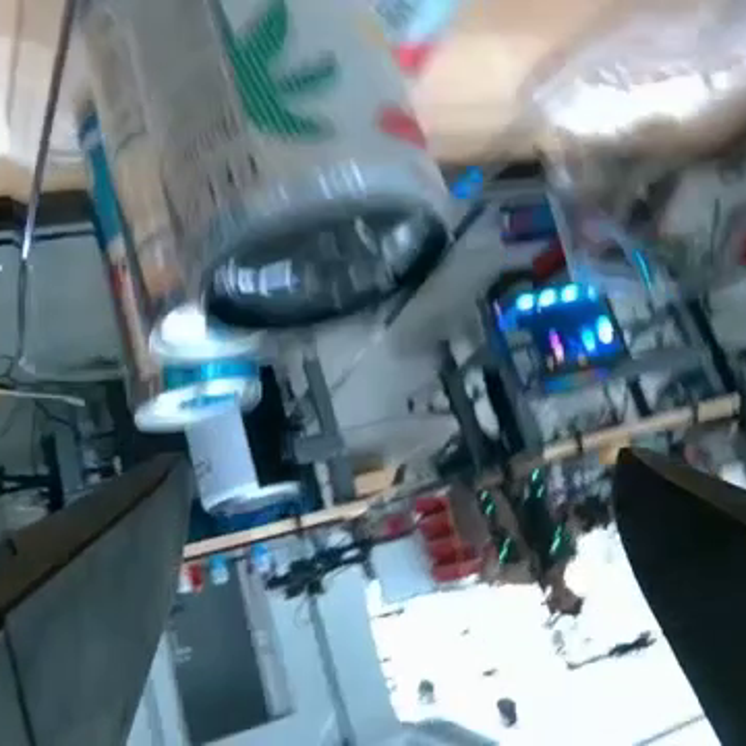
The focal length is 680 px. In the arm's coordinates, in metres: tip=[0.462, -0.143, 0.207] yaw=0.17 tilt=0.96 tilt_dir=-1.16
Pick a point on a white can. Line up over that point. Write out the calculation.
White can: pixel (262, 154)
Spot straight below the gripper: above the image
Error right in the image: about 0.003 m
Error up in the image: about -0.043 m
Image right, in the arm's axes = (cos(yaw), sin(yaw)) = (cos(0.17), sin(0.17)) = (0.986, 0.169)
Image up, in the arm's axes = (-sin(yaw), cos(yaw)) = (-0.169, 0.986)
Move = error right * image right + error up * image up = 0.003 * (0.986, 0.169) + (-0.043) * (-0.169, 0.986) = (0.010, -0.042) m
Target = tip + move = (0.462, -0.143) + (0.010, -0.042) = (0.472, -0.185) m
Length of the move = sqrt(0.010^2 + (-0.042)^2) = 0.043 m
Lined up before moving (within 0.02 m)? 0.043 >= 0.02, so no
